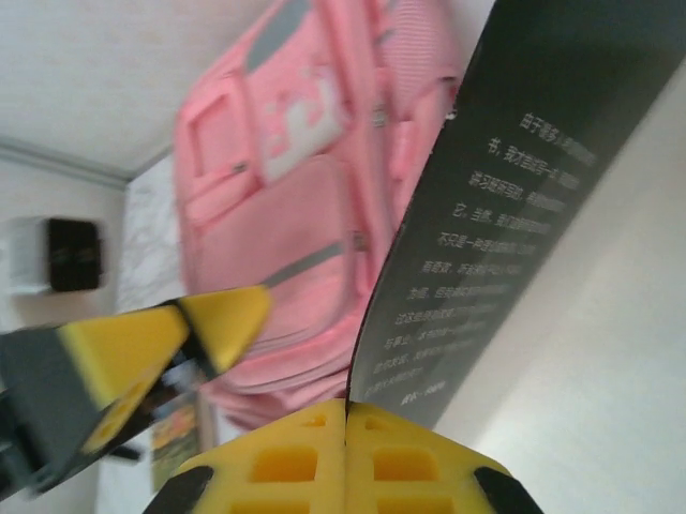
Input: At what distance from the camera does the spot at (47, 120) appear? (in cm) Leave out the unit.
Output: 66.3
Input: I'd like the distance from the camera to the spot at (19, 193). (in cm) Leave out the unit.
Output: 74.4
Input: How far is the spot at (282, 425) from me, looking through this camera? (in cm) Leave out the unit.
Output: 7.7
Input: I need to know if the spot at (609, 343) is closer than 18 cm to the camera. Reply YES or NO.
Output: NO
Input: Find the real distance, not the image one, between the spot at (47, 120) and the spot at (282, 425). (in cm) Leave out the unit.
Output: 78.8
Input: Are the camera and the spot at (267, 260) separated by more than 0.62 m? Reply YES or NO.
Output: NO
